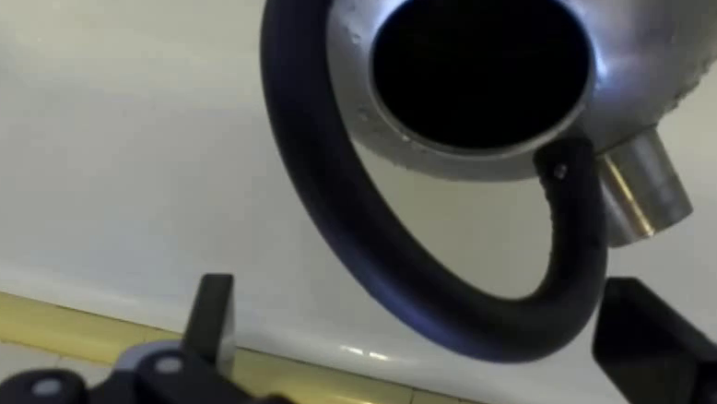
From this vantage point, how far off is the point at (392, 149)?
~26.2 centimetres

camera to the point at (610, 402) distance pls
~33.5 centimetres

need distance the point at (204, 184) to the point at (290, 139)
~23.4 centimetres

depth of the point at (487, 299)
~18.3 centimetres

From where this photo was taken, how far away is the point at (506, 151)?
~24.8 centimetres

